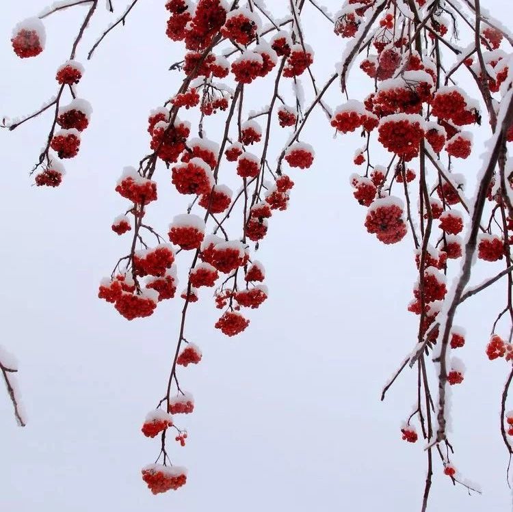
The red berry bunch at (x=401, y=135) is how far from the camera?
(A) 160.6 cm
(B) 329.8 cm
A
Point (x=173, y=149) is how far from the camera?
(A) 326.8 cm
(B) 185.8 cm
B
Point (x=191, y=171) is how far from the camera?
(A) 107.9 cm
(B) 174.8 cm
B
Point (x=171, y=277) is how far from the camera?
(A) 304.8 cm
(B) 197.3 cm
B
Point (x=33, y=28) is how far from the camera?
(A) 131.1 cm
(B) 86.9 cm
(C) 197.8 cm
C
